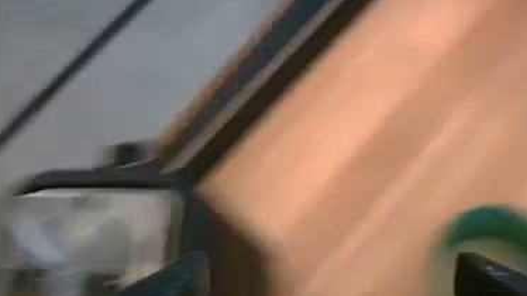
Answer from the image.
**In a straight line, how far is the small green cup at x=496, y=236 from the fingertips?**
9.6 in, roughly.

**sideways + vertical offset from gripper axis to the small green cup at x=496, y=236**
Go 5.2 in right and 3.2 in down.

